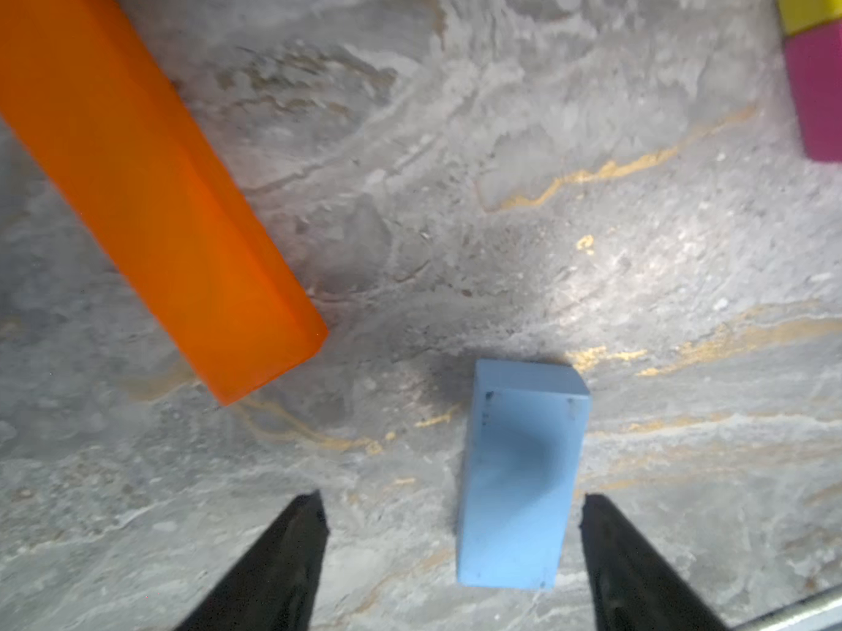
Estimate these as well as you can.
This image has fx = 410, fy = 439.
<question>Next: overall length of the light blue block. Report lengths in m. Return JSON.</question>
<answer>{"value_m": 0.057}</answer>
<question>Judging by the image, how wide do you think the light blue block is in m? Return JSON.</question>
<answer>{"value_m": 0.027}</answer>
